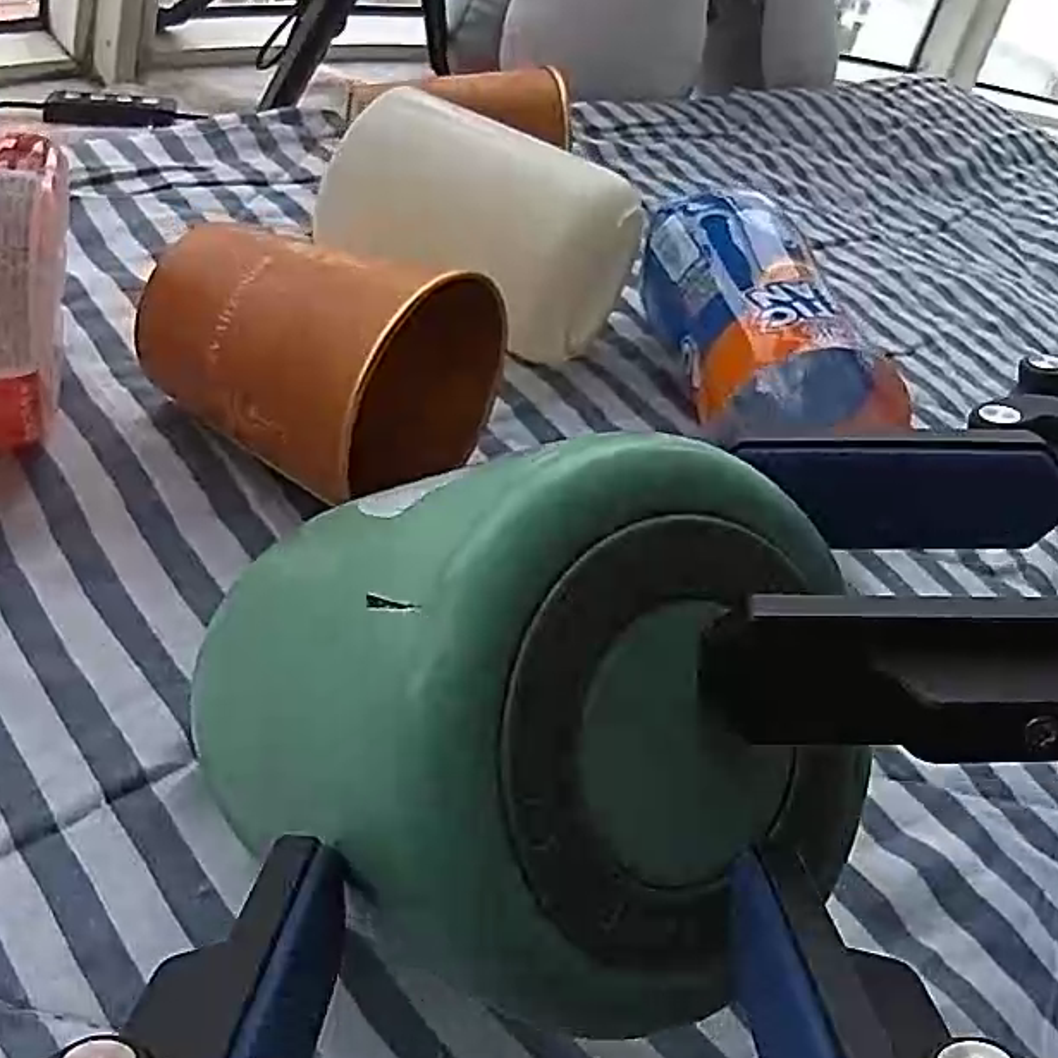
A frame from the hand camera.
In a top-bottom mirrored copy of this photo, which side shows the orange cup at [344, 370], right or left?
Left.
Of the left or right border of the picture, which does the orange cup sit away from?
Right.
